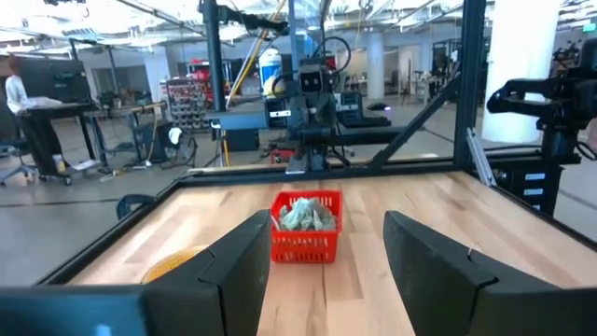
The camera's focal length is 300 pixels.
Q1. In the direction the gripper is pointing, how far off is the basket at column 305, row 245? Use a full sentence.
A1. The remaining forward travel before the fingers are even with the basket at column 305, row 245 is 20.5 cm.

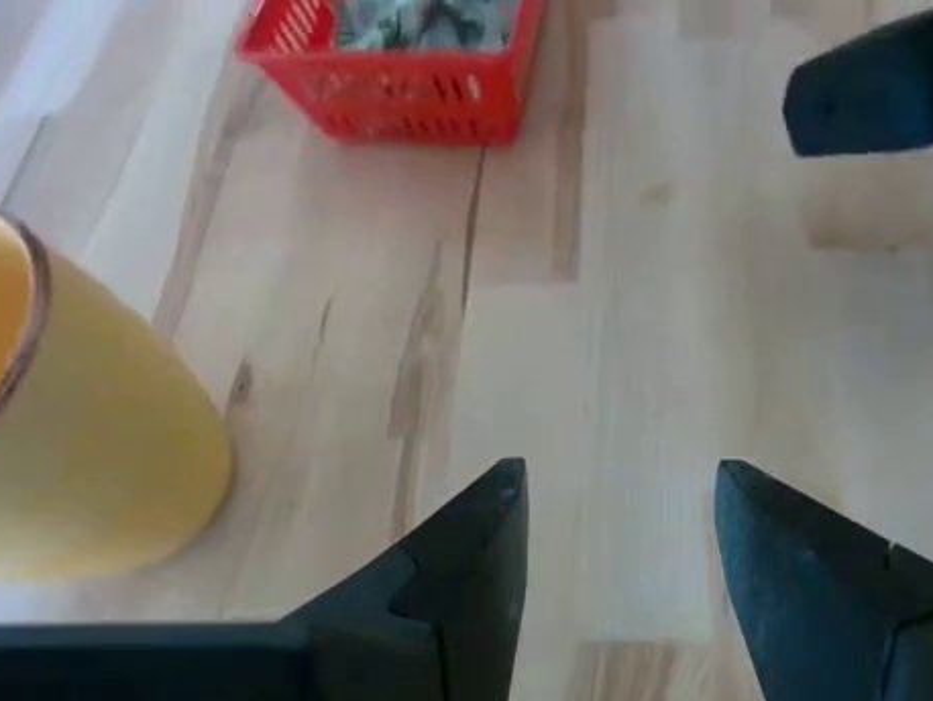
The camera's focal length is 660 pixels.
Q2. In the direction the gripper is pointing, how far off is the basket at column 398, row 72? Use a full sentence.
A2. The remaining forward travel before the fingers are even with the basket at column 398, row 72 is 17.4 cm.

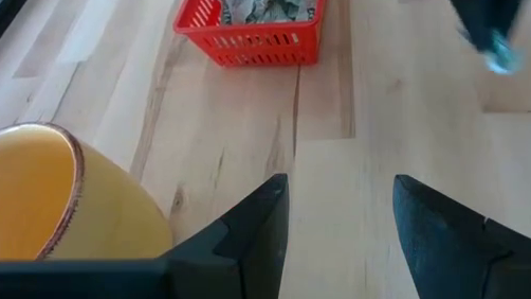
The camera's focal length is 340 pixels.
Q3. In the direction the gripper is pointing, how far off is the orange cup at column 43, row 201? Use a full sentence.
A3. The remaining forward travel before the fingers are even with the orange cup at column 43, row 201 is 6.5 cm.

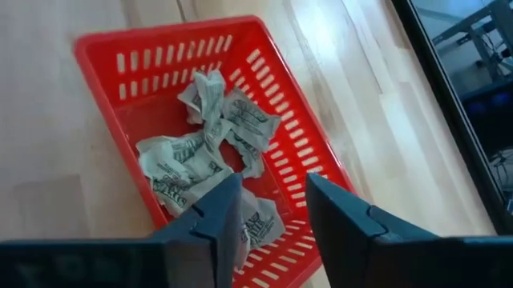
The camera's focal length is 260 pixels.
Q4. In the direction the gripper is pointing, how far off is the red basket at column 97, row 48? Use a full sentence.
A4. The remaining forward travel before the fingers are even with the red basket at column 97, row 48 is 3.4 cm.

